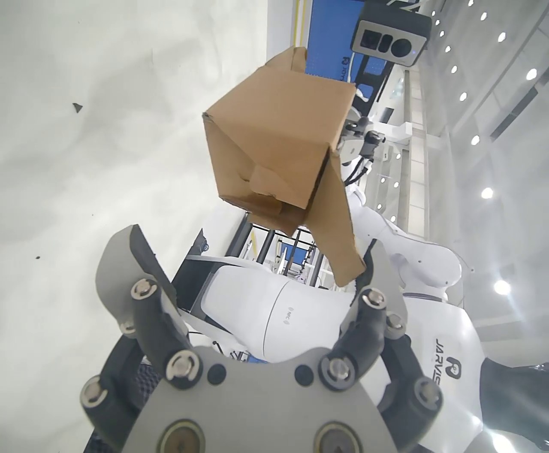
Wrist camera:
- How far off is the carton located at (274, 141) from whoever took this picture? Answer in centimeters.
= 12.1
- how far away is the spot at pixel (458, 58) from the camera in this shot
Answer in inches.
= 182.6
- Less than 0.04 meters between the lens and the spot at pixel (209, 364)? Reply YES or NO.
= NO
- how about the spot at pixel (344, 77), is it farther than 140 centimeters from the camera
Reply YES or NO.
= YES
